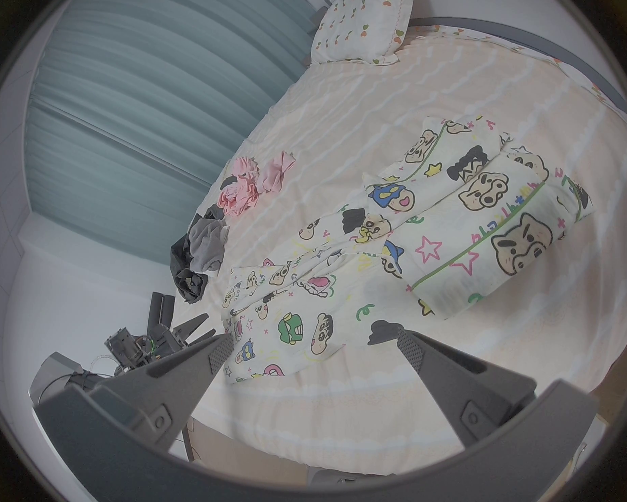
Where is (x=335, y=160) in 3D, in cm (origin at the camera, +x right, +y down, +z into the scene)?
(4.2, -16.9, 30.6)

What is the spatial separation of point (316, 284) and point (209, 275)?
46.7 centimetres

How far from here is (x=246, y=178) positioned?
482 millimetres

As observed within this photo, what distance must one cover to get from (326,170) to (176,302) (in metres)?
1.23

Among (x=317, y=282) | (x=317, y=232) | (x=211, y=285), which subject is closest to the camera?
(x=317, y=282)

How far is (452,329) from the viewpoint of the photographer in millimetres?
128

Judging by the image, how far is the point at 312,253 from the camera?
0.25 metres

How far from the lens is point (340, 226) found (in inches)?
9.54

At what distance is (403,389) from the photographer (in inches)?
5.33

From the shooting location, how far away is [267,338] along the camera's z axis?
0.841ft

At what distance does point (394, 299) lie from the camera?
6.22 inches

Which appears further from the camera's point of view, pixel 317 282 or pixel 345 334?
pixel 317 282

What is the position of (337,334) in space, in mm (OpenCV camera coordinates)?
(25, 88, 173)

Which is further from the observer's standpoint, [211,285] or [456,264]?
[211,285]

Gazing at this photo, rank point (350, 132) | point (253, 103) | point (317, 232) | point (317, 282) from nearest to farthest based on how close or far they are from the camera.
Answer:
point (317, 282) < point (317, 232) < point (350, 132) < point (253, 103)

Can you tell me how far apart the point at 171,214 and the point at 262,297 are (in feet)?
6.59

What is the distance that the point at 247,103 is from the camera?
1.03 metres

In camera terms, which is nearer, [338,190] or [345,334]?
[345,334]

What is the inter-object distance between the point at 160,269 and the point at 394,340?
2973 mm

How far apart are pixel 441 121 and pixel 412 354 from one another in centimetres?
24.5

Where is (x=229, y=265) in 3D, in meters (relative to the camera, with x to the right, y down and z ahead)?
(-0.245, 0.042, 0.480)

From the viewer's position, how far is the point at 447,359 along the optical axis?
0.05m

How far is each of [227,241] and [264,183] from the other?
9.97 inches
